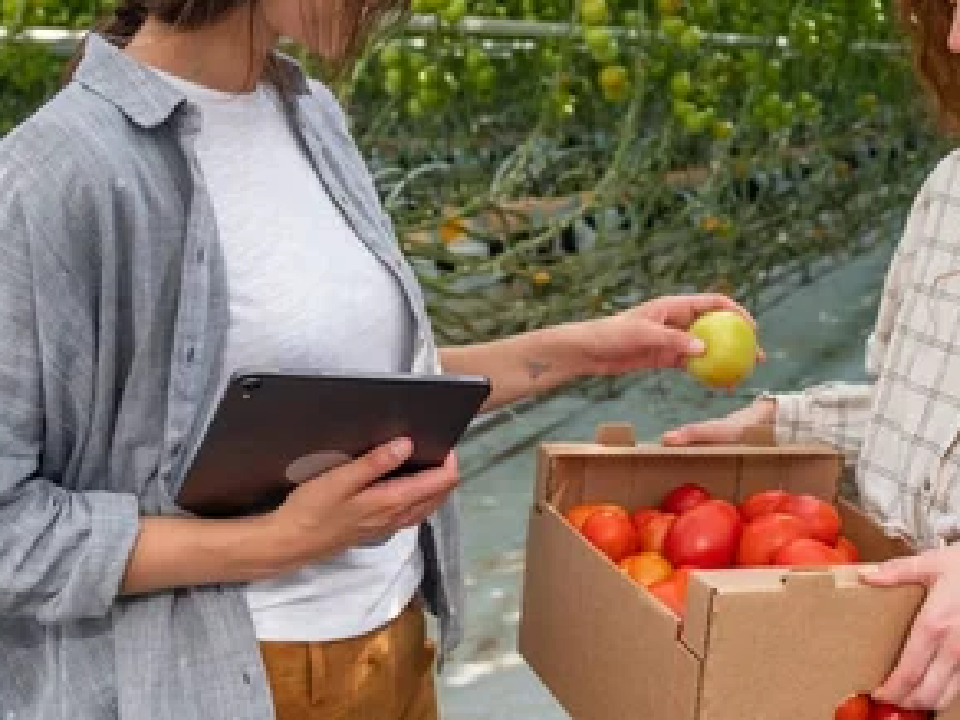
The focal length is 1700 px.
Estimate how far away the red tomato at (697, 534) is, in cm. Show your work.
Edge pixels: (666, 533), (741, 532)
Real span ≈ 6.7 cm
Span in pixels = √((741 − 666)² + (533 − 532)²) = 75 px
Depth = focal length × real span ÷ span in pixels = 1700 × 6.7 ÷ 75 = 151.9 cm
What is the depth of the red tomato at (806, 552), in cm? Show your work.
Edge pixels: (774, 557), (847, 557)
Real span ≈ 6.2 cm
Span in pixels = 847 − 774 = 73 px
Depth = focal length × real span ÷ span in pixels = 1700 × 6.2 ÷ 73 = 144.4 cm
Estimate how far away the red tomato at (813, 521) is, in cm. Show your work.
Edge pixels: (782, 507), (842, 529)
Real span ≈ 5.8 cm
Span in pixels = √((842 − 782)² + (529 − 507)²) = 64 px
Depth = focal length × real span ÷ span in pixels = 1700 × 5.8 ÷ 64 = 154.1 cm
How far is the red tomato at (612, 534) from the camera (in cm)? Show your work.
Edge pixels: (590, 511), (635, 550)
Real span ≈ 5.5 cm
Span in pixels = √((635 − 590)² + (550 − 511)²) = 60 px
Depth = focal length × real span ÷ span in pixels = 1700 × 5.5 ÷ 60 = 155.8 cm
